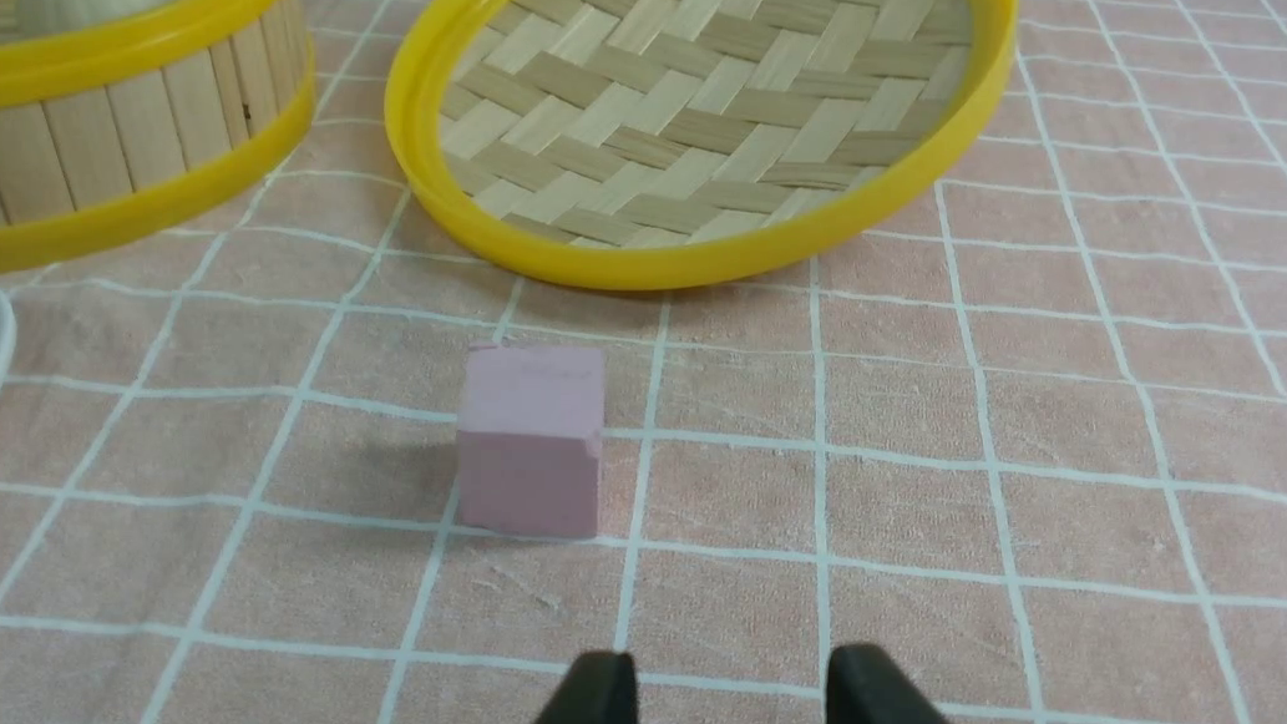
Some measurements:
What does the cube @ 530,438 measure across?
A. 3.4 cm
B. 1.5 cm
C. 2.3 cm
A
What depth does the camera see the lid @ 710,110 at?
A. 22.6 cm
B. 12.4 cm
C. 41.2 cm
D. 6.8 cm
C
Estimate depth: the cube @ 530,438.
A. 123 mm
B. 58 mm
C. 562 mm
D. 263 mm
D
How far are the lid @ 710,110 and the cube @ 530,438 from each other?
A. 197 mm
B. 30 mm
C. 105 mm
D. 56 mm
A
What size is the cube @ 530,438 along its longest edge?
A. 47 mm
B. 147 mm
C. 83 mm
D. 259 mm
A
